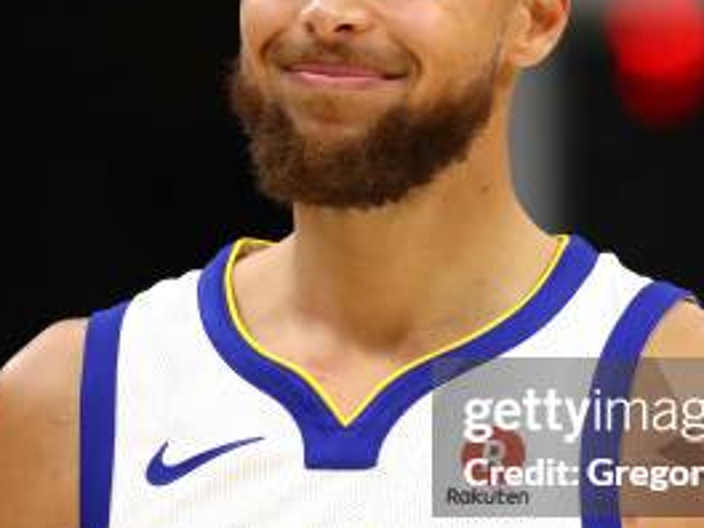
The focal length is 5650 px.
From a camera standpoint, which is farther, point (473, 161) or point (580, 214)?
point (580, 214)

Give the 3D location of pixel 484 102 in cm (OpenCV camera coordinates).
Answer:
(16, -20, 695)

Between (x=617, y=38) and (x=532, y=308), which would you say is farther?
(x=617, y=38)

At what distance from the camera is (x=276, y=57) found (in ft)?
22.5

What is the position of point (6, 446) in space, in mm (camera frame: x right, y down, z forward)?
(-439, 232, 7187)

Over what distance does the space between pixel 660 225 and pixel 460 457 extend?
49.7 ft

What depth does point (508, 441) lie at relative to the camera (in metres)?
6.82

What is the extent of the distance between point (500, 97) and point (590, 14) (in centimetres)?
1506

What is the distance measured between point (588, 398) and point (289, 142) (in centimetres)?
48

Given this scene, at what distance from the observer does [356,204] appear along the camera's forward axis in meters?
6.94

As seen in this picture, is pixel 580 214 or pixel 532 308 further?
pixel 580 214

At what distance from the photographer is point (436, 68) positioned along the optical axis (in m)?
6.82

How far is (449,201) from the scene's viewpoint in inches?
278

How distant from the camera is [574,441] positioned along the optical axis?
678cm

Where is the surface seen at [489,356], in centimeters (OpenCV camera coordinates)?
(17, 11, 698)

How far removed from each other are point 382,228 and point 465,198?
11cm

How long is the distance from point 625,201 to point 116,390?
1504 centimetres

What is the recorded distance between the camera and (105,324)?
7282mm

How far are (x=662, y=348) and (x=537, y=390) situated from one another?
166 millimetres

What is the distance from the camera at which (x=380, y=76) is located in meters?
6.79

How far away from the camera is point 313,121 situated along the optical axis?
268 inches
